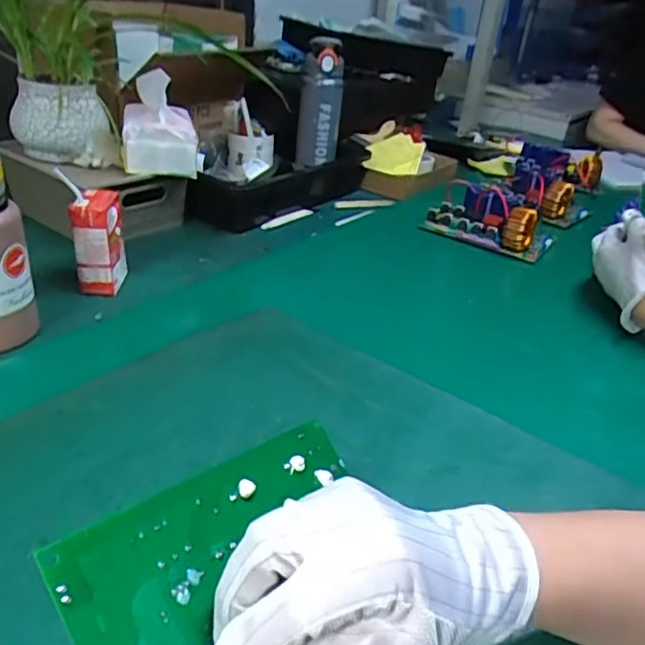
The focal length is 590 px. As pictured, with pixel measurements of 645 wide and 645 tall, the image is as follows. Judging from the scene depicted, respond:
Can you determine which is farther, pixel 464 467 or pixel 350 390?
pixel 350 390

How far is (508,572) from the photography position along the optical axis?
0.872 feet

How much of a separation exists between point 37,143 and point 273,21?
73.3 centimetres

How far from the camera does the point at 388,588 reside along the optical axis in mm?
221

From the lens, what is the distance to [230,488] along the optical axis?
29.1cm

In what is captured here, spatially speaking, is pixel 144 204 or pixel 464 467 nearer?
pixel 464 467

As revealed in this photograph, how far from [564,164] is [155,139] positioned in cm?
92.1

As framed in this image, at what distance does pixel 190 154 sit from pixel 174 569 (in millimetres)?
642

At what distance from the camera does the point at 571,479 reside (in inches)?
18.75

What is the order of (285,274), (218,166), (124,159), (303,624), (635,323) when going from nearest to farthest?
(303,624) → (635,323) → (124,159) → (285,274) → (218,166)

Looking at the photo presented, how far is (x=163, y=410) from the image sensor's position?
504 millimetres

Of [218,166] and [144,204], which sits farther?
[218,166]

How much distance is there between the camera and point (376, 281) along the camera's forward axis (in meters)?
0.938

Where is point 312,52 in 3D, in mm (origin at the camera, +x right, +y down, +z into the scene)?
(-16, -427, 930)

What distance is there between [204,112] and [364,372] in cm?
70.4

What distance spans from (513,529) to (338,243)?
0.687 meters

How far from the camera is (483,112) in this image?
1.758 meters

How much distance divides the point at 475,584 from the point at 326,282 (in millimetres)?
669

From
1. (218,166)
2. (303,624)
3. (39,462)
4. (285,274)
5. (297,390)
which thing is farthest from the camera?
(218,166)

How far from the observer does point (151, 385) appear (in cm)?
52.1

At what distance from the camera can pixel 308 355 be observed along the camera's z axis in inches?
23.66

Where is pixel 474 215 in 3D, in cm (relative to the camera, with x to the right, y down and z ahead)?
(24.3, -17.2, 94.1)

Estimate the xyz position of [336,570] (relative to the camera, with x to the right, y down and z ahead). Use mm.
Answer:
(5, 94, 223)
